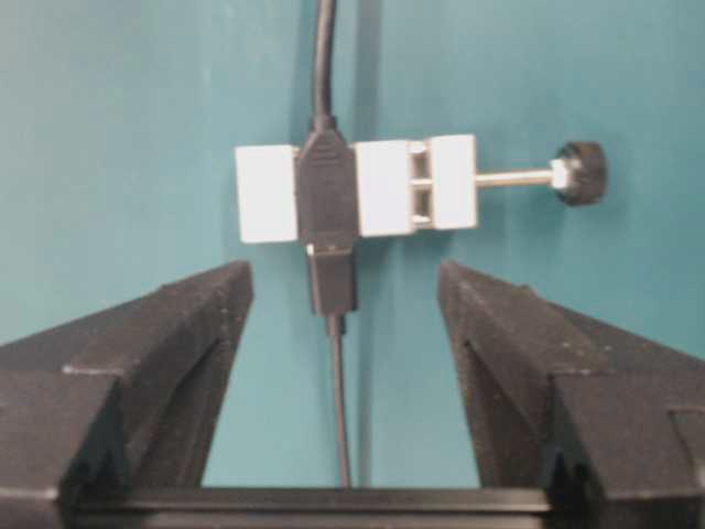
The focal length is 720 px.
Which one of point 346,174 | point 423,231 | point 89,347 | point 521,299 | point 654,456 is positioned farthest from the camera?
point 423,231

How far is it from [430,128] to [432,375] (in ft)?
0.24

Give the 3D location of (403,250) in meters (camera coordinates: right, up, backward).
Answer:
(0.016, 0.007, -0.211)

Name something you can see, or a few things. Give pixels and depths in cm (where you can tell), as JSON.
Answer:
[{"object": "black knob", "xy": [579, 173], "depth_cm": 19.0}, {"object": "female connector", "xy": [327, 196], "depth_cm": 17.8}, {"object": "USB cable", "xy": [331, 289]}]

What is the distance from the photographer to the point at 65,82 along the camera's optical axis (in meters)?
0.20

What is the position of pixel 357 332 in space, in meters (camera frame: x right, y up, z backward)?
(0.003, -0.017, -0.212)

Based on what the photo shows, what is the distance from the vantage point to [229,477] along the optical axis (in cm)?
21.4

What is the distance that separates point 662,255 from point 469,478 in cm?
9.0

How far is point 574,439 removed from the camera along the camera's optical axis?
7.5cm

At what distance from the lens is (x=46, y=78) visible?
19.6cm

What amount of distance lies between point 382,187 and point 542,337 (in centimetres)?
8.9

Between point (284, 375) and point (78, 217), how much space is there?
74 millimetres

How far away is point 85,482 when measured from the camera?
0.232ft

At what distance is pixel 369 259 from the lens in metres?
0.21

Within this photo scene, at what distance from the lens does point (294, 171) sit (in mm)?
178

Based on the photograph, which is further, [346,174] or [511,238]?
[511,238]

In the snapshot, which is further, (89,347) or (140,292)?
(140,292)

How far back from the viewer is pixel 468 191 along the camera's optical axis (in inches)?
7.25
